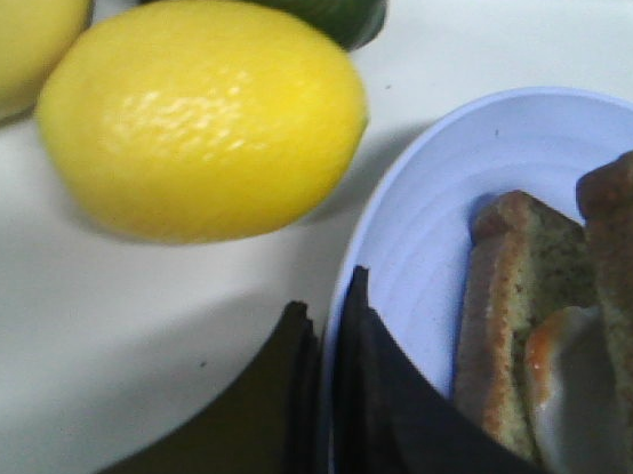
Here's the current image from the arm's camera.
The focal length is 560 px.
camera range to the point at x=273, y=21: 136 millimetres
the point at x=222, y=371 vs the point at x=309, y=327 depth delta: 37 millimetres
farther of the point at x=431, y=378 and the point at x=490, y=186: The point at x=490, y=186
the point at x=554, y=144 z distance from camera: 199 millimetres
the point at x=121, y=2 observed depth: 183 millimetres
